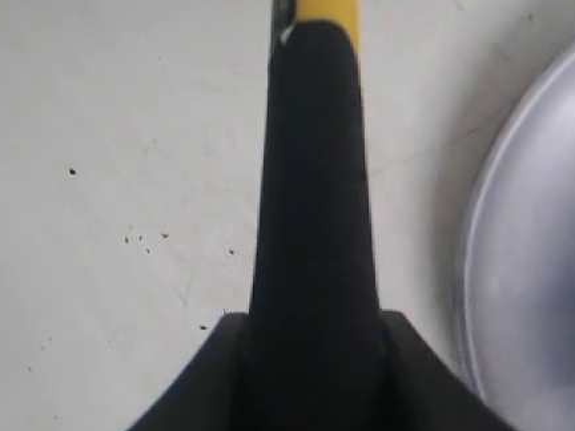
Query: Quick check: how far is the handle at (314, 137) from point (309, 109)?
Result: Best guess: 0.5 cm.
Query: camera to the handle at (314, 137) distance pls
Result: I'd estimate 10.0 cm.
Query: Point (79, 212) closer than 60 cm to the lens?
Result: Yes
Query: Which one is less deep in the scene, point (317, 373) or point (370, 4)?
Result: Going with point (317, 373).
